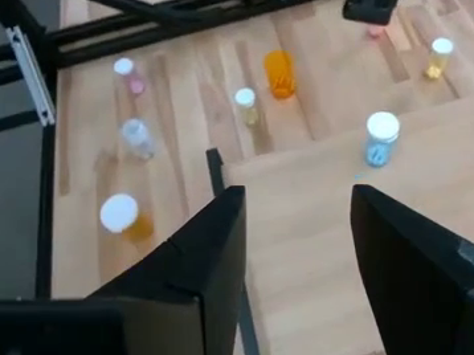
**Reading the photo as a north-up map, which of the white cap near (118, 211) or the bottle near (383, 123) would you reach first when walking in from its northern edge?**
the bottle

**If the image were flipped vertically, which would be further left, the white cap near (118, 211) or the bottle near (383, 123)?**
the white cap

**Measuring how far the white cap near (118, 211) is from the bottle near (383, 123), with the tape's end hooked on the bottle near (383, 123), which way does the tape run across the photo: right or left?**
left

